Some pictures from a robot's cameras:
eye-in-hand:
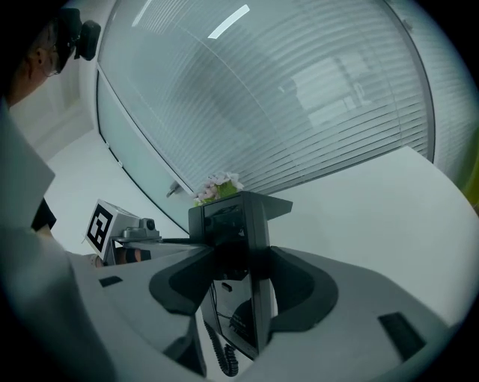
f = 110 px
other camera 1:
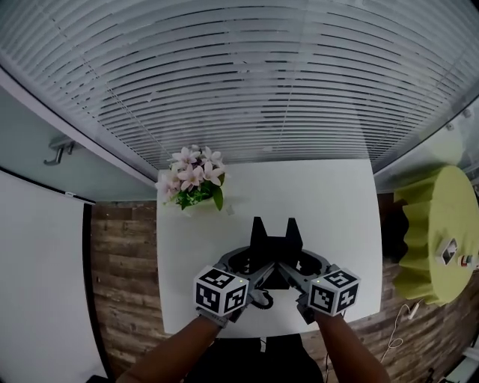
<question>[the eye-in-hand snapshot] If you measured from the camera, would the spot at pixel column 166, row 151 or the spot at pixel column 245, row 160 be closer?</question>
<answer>the spot at pixel column 245, row 160</answer>
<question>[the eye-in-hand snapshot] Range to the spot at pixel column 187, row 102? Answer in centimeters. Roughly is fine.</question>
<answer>about 33 centimetres</answer>
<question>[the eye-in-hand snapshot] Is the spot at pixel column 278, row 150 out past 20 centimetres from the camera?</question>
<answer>yes</answer>
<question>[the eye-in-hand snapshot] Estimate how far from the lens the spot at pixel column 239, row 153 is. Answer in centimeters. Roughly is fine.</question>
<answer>about 41 centimetres</answer>
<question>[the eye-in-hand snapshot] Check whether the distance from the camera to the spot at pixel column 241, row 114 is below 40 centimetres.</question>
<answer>yes</answer>
